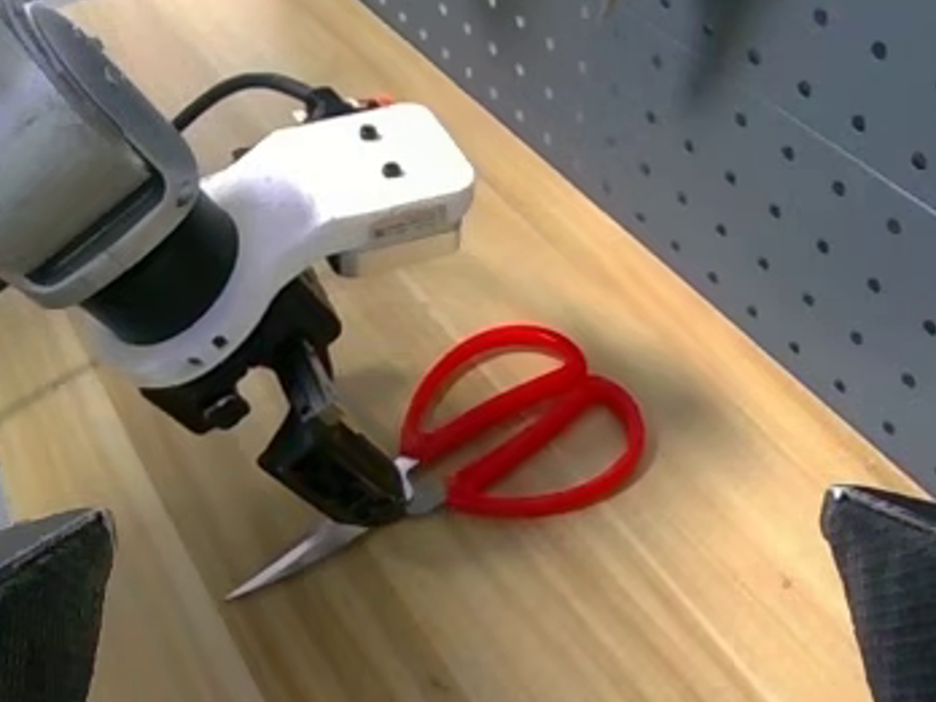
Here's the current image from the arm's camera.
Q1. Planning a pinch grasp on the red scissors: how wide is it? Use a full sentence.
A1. Measured across, the red scissors comes to 9 cm.

